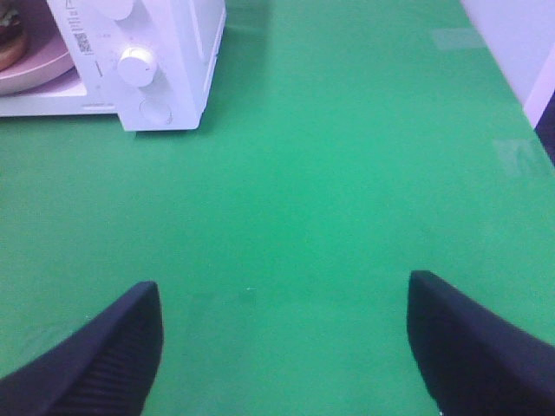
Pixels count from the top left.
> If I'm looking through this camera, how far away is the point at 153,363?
4.3 inches.
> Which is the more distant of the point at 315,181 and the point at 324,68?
The point at 324,68.
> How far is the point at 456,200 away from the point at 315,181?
5.9 inches.
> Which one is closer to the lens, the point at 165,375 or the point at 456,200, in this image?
The point at 165,375.
